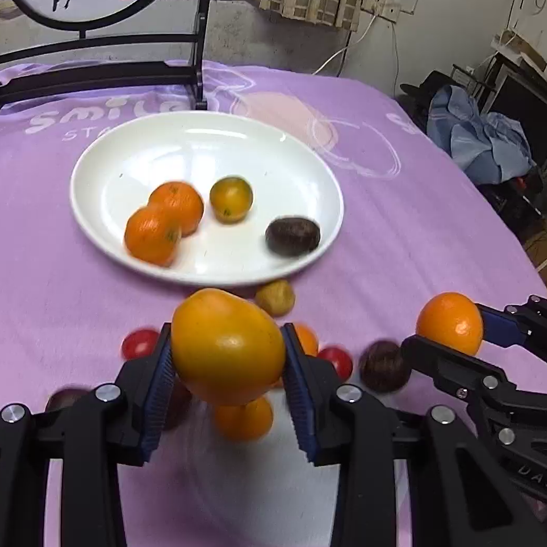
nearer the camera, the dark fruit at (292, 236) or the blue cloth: dark fruit
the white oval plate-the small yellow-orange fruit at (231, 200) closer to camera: small yellow-orange fruit
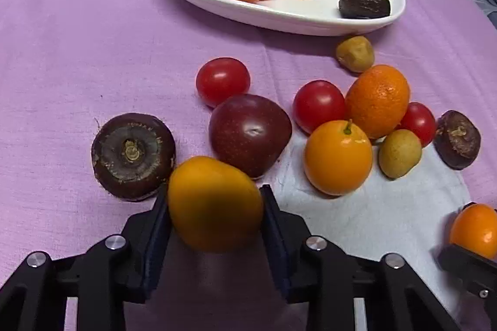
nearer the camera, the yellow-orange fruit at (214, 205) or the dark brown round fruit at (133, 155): yellow-orange fruit
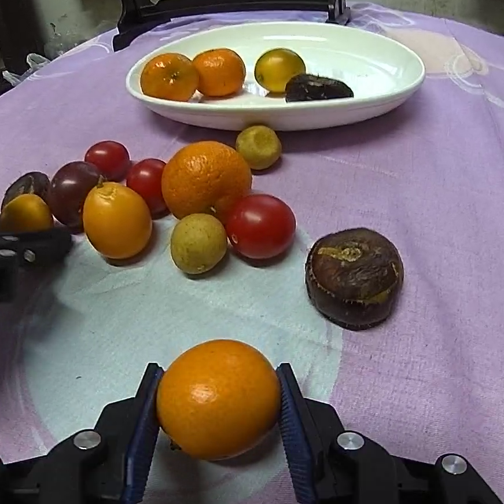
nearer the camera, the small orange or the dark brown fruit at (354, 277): small orange
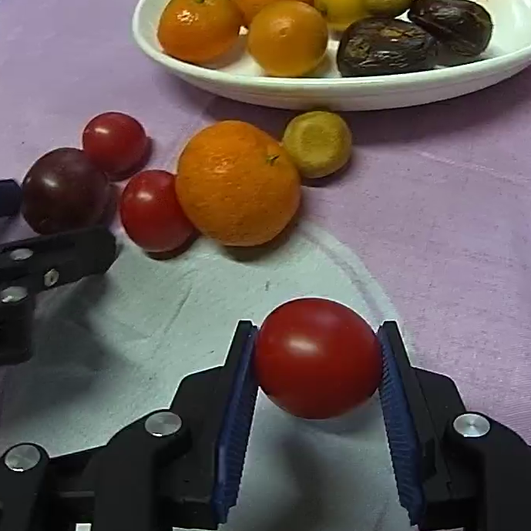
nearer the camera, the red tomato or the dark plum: red tomato
